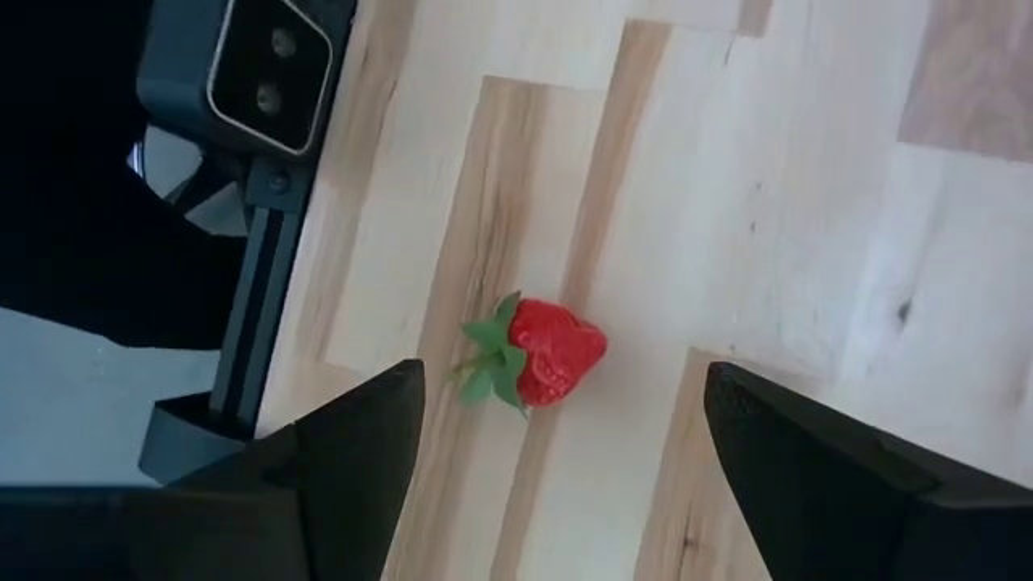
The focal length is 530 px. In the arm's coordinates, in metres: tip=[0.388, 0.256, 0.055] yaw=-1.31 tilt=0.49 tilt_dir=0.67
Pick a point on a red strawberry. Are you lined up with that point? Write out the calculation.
Red strawberry: at (547, 355)
Going straight down, the gripper lands at: (584, 371)
Offset right in the picture ~ -0.009 m
Offset up in the picture ~ 0.005 m
Picture right, in the arm's axes = (cos(yaw), sin(yaw)) = (cos(-1.31), sin(-1.31)) = (0.258, -0.966)
Picture up, in the arm's axes = (-sin(yaw), cos(yaw)) = (0.966, 0.258)
Move = offset right * picture right + offset up * picture up = -0.009 * (0.258, -0.966) + 0.005 * (0.966, 0.258) = (0.003, 0.010) m
New position = tip + move = (0.388, 0.256) + (0.003, 0.010) = (0.391, 0.266) m
Length of the move = sqrt(0.003**2 + 0.010**2) = 0.010 m
Lined up (within 0.02 m)? 0.010 < 0.02, so yes
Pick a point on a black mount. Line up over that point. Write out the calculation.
Black mount: at (260, 66)
Going straight down, the gripper lands at: (584, 371)
Offset right in the picture ~ -0.093 m
Offset up in the picture ~ 0.089 m
Picture right, in the arm's axes = (cos(yaw), sin(yaw)) = (cos(-1.31), sin(-1.31)) = (0.258, -0.966)
Picture up, in the arm's axes = (-sin(yaw), cos(yaw)) = (0.966, 0.258)
Move = offset right * picture right + offset up * picture up = -0.093 * (0.258, -0.966) + 0.089 * (0.966, 0.258) = (0.062, 0.113) m
New position = tip + move = (0.388, 0.256) + (0.062, 0.113) = (0.450, 0.369) m
Length of the move = sqrt(0.062**2 + 0.113**2) = 0.129 m
Lined up before the move (within 0.02 m)? 0.129 >= 0.02, so no
